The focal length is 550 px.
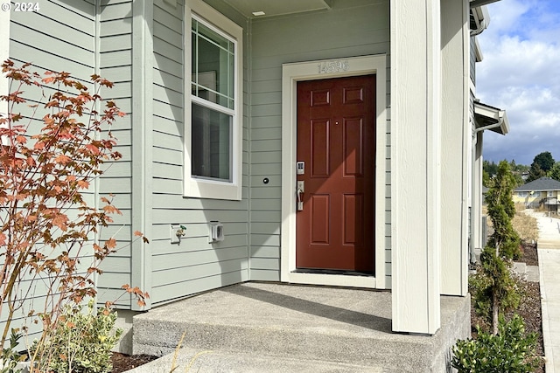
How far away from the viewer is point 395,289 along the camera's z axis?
3250mm

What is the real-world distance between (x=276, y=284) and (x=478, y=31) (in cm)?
481

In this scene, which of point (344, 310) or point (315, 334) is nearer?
point (315, 334)

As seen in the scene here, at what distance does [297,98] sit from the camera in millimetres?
5492

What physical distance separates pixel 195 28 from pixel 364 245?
251cm

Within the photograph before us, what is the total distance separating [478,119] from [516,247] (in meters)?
3.01

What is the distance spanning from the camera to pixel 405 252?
3.23 meters

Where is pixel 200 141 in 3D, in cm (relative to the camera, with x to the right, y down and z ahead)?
(-68, -38, 467)

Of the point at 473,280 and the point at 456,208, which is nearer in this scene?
the point at 456,208

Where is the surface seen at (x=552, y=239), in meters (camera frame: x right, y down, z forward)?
(7.69, 1.51, 15.40)

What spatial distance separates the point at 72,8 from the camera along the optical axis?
3.77 meters

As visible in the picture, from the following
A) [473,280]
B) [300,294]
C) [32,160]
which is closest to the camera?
[32,160]

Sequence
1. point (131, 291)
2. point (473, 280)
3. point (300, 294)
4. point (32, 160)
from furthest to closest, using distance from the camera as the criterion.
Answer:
point (473, 280), point (300, 294), point (131, 291), point (32, 160)

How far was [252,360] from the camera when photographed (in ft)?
10.8

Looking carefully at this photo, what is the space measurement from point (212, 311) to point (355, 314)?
103cm

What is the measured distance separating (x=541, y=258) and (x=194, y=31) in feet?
31.5

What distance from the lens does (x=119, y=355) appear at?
382 cm

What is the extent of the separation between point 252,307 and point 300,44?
268 centimetres

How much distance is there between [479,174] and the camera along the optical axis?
11781mm

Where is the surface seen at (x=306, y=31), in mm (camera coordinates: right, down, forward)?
(262, -1521, 5359)

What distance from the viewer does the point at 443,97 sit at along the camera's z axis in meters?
5.01

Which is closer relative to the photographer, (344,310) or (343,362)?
(343,362)

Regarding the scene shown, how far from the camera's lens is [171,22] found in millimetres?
4234
